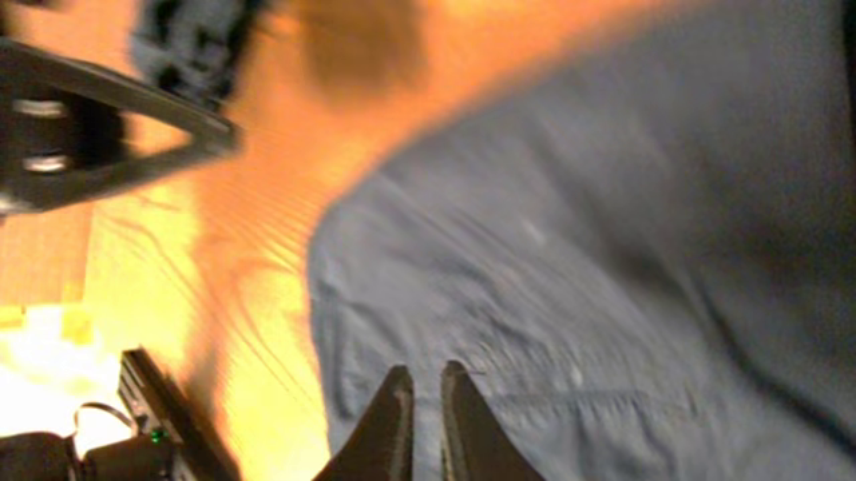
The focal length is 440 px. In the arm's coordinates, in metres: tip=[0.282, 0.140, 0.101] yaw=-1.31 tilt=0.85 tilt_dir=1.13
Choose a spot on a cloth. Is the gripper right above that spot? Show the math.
Cloth: at (595, 246)
Spot straight below the gripper: (604, 340)
Offset right in the image ≈ -0.003 m
Offset up in the image ≈ 0.039 m
Image right, in the arm's axes = (cos(yaw), sin(yaw)) = (cos(-1.31), sin(-1.31)) = (0.258, -0.966)
Image up, in the arm's axes = (-sin(yaw), cos(yaw)) = (0.966, 0.258)
Move = offset right × image right + offset up × image up = -0.003 × (0.258, -0.966) + 0.039 × (0.966, 0.258) = (0.037, 0.013) m
Goal = tip + move = (0.282, 0.140) + (0.037, 0.013) = (0.319, 0.153) m
Distance to move = √(0.037² + 0.013²) = 0.039 m
Lined up (within 0.02 m)? 0.039 ≥ 0.02, so no
